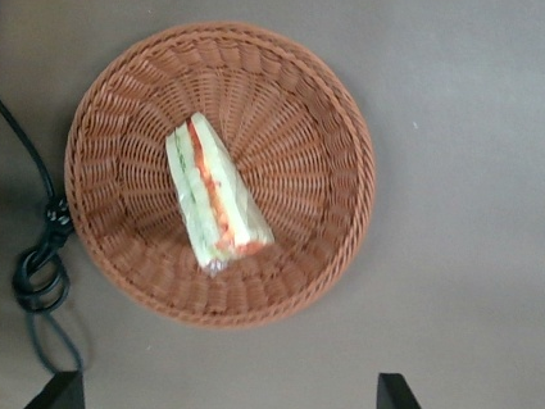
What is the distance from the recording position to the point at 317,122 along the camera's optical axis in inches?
19.53

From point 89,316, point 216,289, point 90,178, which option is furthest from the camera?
point 89,316

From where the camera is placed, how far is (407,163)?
1.696 feet

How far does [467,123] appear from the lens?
506mm

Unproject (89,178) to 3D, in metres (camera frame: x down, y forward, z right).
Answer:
(-0.025, 0.486, -0.179)

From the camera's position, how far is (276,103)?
0.49 m

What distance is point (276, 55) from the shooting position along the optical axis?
17.61 inches

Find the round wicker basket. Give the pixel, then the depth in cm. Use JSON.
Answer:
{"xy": [327, 125], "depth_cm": 48.2}

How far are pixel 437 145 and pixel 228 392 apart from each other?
1.209 ft

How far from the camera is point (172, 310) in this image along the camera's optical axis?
503 mm

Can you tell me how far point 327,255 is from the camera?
1.623ft

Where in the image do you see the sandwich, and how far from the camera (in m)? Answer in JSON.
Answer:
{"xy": [217, 198], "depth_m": 0.430}

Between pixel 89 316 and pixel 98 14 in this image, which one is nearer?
pixel 98 14

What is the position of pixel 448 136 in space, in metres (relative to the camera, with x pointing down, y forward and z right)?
(-0.069, 0.510, 0.179)

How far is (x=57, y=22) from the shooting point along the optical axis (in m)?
0.49

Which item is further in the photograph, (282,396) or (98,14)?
(282,396)

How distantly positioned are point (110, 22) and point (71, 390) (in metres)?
0.44

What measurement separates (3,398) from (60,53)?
0.42m

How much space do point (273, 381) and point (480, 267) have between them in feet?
0.88
